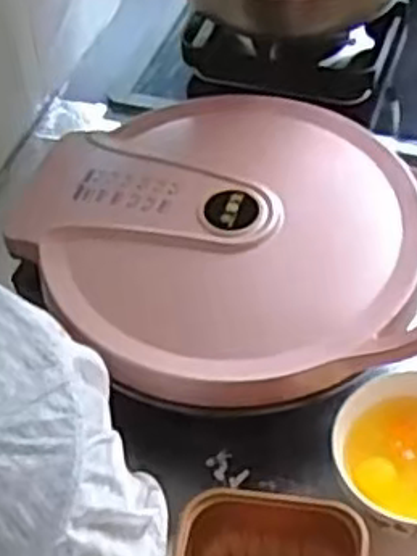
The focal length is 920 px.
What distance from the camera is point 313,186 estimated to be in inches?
31.15

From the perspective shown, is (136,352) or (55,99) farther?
(55,99)

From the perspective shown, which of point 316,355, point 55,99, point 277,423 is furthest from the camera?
point 55,99

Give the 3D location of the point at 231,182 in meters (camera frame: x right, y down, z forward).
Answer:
(0.019, -0.081, 0.800)

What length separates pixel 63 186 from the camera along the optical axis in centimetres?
83.5

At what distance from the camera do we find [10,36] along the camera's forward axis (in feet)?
3.183

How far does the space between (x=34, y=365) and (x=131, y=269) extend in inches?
11.16

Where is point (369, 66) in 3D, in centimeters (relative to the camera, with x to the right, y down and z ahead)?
(17.7, -23.1, 103.0)

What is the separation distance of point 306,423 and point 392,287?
148 mm

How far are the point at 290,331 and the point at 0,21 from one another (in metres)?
0.461

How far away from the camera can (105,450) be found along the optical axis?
49.6 centimetres

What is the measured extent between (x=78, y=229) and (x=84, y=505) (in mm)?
376

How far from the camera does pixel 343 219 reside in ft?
2.530

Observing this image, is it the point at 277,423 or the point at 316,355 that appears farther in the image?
the point at 277,423

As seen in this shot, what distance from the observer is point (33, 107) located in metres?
1.053

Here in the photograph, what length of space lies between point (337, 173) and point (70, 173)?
242 mm

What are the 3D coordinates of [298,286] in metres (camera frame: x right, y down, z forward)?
(0.072, 0.007, 0.738)

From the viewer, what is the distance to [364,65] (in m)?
1.056

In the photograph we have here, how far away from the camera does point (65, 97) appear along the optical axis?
110.7 centimetres

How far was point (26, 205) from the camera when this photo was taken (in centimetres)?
82.0

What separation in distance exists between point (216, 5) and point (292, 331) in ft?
1.515

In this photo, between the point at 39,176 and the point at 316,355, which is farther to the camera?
the point at 39,176

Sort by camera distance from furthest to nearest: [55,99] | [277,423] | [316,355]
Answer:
[55,99] > [277,423] > [316,355]
